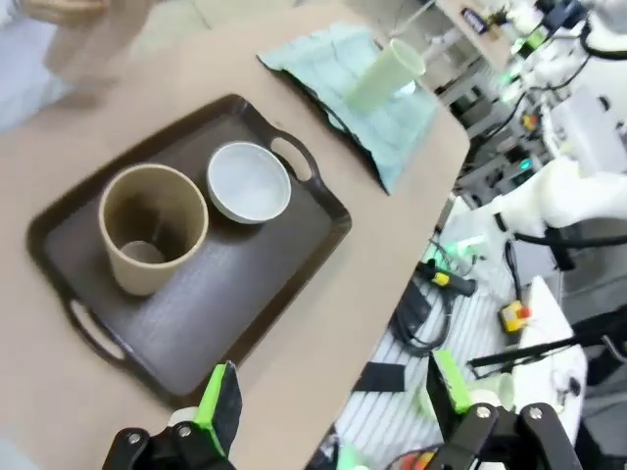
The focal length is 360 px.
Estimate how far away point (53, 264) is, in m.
0.328
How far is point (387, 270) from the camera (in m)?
0.600
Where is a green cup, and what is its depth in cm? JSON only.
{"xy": [399, 64], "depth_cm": 57.0}
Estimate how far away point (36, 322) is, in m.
0.300
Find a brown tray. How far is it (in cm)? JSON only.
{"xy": [220, 304], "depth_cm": 42.7}
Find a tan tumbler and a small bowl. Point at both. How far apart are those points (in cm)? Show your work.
Tan tumbler: at (153, 217), depth ~ 34.1 cm
Small bowl: at (249, 186), depth ~ 48.8 cm
Difference across the image ~ 9.2 cm
Depth difference = 48.8 - 34.1 = 14.7 cm
Distance = sqrt(difference across the image**2 + depth difference**2) = sqrt(9.2**2 + 14.7**2) = 17.3 cm
